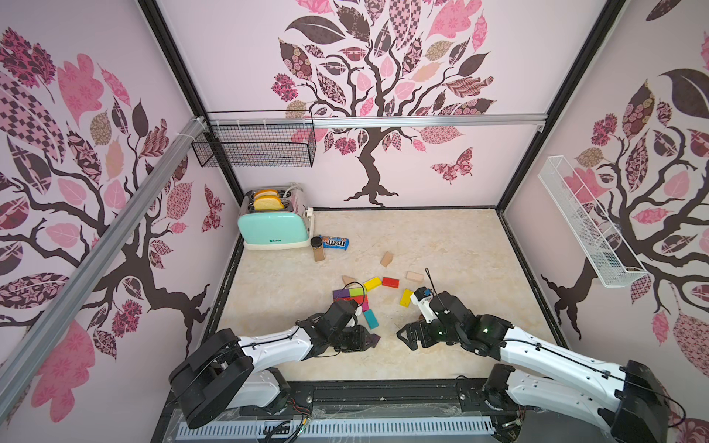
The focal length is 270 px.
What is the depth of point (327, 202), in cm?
125.5
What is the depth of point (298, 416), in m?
0.72
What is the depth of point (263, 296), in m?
0.97
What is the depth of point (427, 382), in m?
0.79
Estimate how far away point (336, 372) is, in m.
0.80
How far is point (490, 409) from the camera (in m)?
0.73
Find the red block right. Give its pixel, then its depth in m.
(387, 282), 0.985 m
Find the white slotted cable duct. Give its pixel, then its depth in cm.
(481, 423), 71.6 cm
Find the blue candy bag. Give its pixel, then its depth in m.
(331, 242), 1.100 m
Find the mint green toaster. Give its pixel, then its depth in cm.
(272, 217), 97.6 cm
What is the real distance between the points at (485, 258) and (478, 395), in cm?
49.8
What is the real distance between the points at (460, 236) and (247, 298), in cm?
87.4
